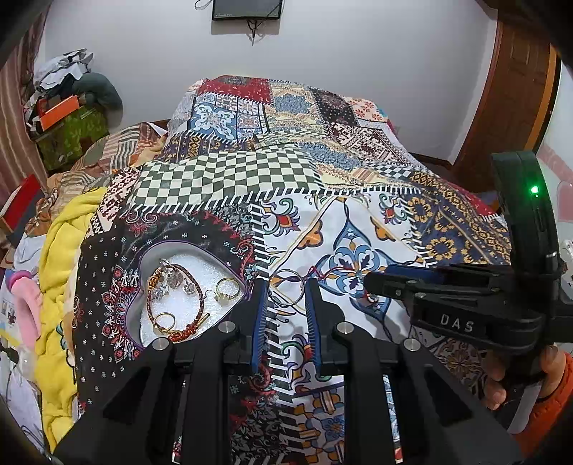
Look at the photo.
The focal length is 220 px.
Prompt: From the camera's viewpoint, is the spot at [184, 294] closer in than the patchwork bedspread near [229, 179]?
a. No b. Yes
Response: b.

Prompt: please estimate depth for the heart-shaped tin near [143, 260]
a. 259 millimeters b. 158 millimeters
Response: b.

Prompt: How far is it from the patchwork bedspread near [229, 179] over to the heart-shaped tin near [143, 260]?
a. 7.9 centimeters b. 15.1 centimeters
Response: b.

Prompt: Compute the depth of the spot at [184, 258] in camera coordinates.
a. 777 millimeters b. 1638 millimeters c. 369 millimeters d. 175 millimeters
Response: d.

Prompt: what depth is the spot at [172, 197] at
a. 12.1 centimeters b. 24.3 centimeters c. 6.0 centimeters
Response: b.

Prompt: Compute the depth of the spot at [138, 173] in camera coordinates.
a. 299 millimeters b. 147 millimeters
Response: a.

